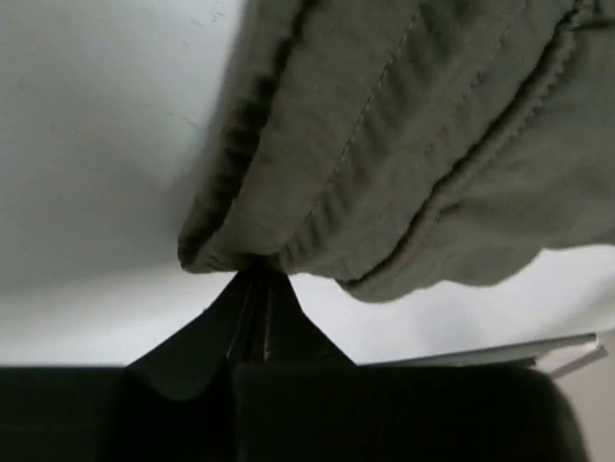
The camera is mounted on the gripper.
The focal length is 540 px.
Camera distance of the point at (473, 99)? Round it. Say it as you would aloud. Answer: Thirteen centimetres
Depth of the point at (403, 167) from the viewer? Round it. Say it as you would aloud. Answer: Thirteen centimetres
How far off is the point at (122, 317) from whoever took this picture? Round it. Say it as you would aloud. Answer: Seventeen centimetres
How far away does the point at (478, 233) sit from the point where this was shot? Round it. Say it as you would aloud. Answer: Eighteen centimetres
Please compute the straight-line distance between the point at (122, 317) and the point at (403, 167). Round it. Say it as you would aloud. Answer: Ten centimetres
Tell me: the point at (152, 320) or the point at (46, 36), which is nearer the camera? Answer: The point at (46, 36)
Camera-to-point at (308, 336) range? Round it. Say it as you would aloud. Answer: Ten centimetres
